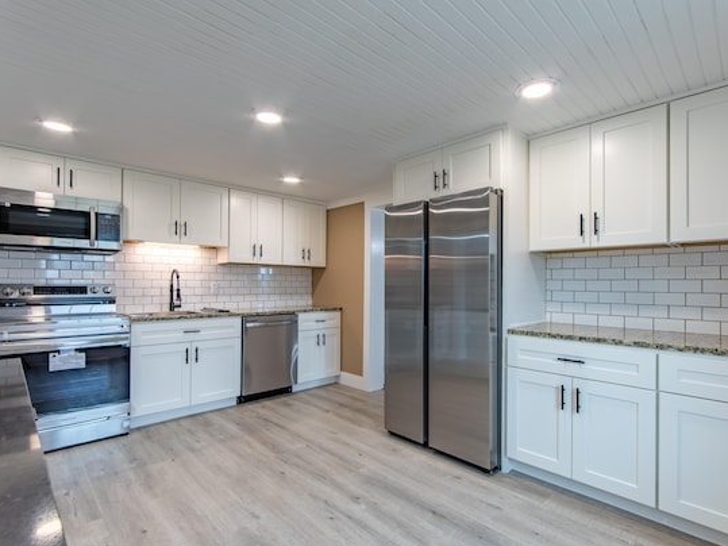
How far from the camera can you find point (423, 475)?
2637 millimetres

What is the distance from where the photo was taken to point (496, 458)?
2654mm

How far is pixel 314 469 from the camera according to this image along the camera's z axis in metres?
2.72

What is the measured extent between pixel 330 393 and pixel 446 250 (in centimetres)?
242

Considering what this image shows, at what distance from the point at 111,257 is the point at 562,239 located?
383 cm

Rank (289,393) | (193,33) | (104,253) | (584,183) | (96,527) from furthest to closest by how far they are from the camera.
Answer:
(289,393) → (104,253) → (584,183) → (96,527) → (193,33)

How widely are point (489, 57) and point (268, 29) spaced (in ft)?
3.32

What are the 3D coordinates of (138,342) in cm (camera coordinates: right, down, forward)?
(-188, 58, 350)

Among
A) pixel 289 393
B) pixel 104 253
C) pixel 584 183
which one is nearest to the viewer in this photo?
pixel 584 183

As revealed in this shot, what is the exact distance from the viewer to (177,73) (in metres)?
2.11

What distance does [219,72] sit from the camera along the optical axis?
2.09 m

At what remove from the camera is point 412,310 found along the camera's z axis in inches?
122

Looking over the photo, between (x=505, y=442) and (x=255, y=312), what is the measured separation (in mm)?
2637

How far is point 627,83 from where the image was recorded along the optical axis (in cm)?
214

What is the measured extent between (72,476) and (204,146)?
2388 mm

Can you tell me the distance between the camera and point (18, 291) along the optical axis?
3.31 metres

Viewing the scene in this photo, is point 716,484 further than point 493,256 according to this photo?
No

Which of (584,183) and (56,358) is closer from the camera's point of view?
(584,183)

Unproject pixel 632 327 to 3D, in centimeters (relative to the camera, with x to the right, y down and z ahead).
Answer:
(178, 36, 264)

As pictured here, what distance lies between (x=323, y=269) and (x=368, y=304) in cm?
94

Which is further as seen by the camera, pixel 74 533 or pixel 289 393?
pixel 289 393

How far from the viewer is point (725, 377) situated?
1.85 m

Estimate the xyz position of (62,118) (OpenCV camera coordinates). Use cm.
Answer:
(-189, -97, 267)
